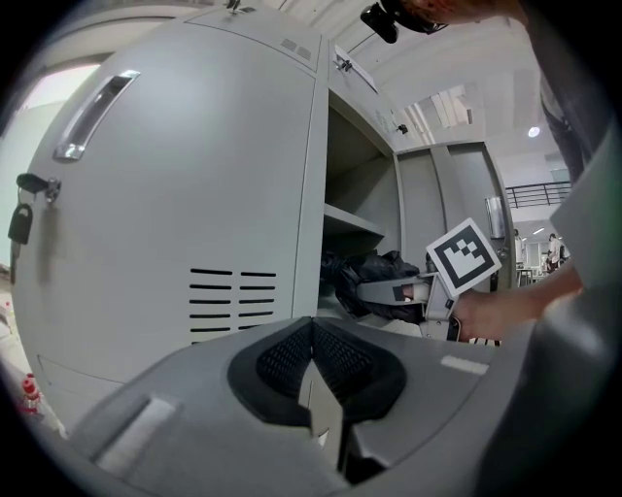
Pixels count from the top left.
Give the depth of the surface at <225, 301> relative to the camera.
3.8 inches
Where along the depth axis is the surface at <195, 161>, counting from the camera?
3.4 inches
Is the distance from the camera to the surface at <309, 248> smaller than the distance from the camera to the surface at <339, 271>? Reply YES or NO.
YES
Compare the depth of the surface at <390, 239> and the surface at <417, 280>; which is closer to the camera?
The surface at <417, 280>
What's the camera's distance to the surface at <342, 253>?
18.3 inches
